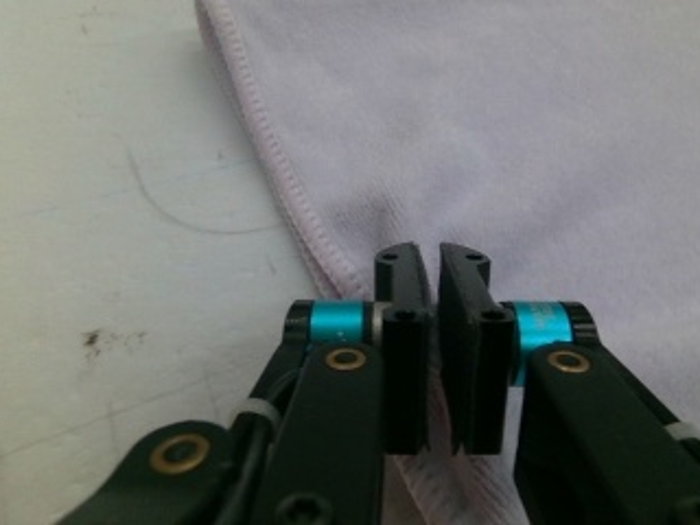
Query: Tell me if the surface at (x=421, y=294) is farther away than the surface at (x=184, y=66). Yes or no?
Result: no
Query: Can you tell how far the surface at (x=663, y=117) is from the camera? Write numbers in words.
Result: sixteen centimetres
Query: What's the spatial distance between the surface at (x=184, y=66) and the surface at (x=447, y=359)? Write numbers in words.
Result: thirteen centimetres
Query: What distance separates the surface at (x=68, y=119) from the camera? Write numbers in words.
Result: fourteen centimetres
Query: How far is the surface at (x=580, y=106) away from the surface at (x=663, y=117)? Write numbers in words.
Result: three centimetres
Query: How far does the camera sit from the surface at (x=230, y=112)? Write numbers in words.
Result: fifteen centimetres
Query: Checking: how far is the surface at (x=580, y=106) from my camera right now? Write numbers in words.
Result: sixteen centimetres
